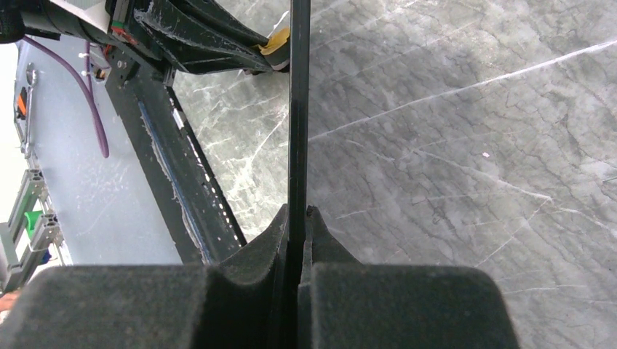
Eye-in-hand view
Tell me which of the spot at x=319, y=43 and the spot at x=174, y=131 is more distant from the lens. spot at x=174, y=131
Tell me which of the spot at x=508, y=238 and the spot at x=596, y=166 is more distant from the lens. spot at x=508, y=238
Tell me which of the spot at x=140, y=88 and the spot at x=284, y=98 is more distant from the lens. spot at x=140, y=88
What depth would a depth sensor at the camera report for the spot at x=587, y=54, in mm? 183
